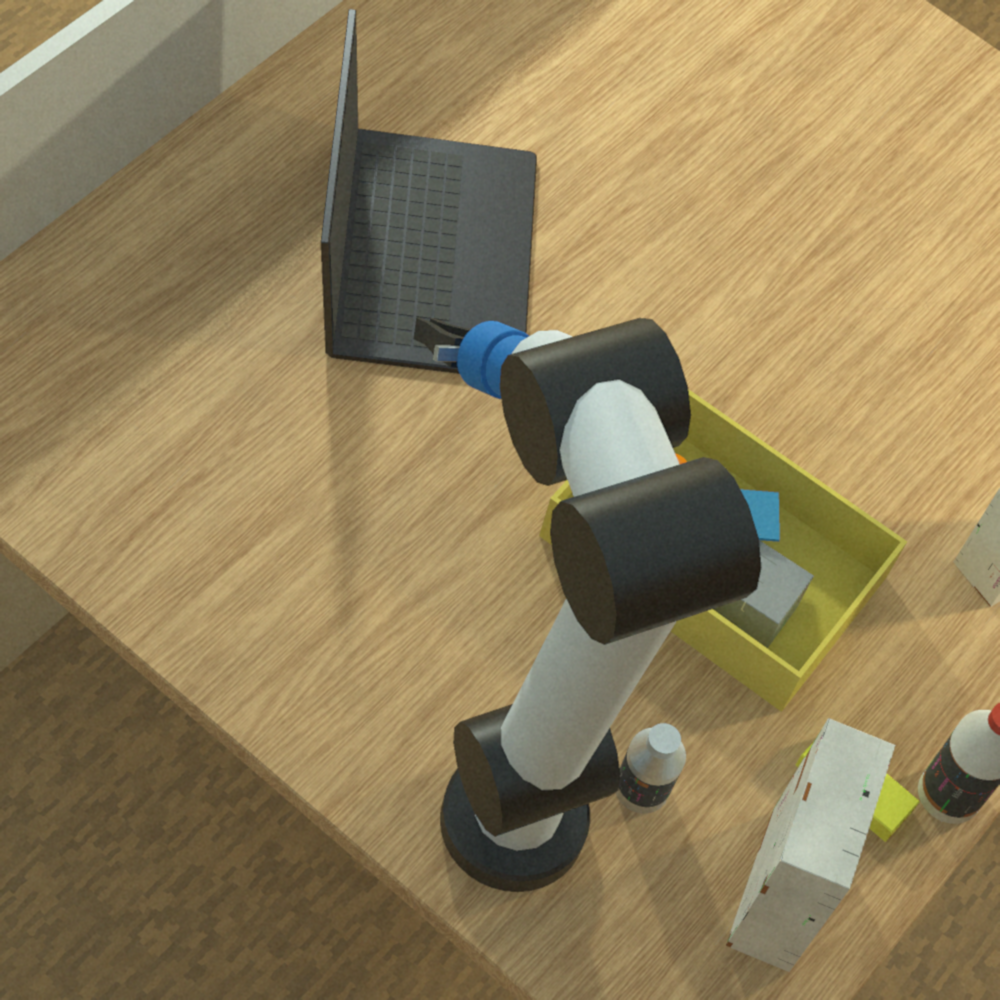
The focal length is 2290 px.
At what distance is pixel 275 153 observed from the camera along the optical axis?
2.514 meters

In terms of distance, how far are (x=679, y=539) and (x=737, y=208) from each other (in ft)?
3.488

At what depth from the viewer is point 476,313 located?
242.6 cm

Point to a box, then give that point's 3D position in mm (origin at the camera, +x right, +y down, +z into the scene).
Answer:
[811,845], at (265, 294, 1944)

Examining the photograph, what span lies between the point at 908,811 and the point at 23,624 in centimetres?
136.7

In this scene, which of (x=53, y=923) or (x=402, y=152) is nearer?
(x=402, y=152)

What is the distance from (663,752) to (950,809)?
307 millimetres

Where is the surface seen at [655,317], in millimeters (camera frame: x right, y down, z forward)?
(168, -197, 2470)

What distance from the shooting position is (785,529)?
2.350 m

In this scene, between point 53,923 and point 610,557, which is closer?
point 610,557

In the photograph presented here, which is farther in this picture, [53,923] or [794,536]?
[53,923]

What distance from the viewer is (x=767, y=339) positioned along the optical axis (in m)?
2.476

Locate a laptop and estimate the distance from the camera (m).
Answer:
(419,235), 2.467 m

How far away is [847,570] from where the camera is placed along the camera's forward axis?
7.662ft

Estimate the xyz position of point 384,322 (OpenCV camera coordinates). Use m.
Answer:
(-0.121, -0.187, 2.402)

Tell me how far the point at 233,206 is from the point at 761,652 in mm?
762

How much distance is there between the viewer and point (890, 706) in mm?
2264

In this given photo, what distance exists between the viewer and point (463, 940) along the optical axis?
2.083m

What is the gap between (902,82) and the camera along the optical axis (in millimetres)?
2697
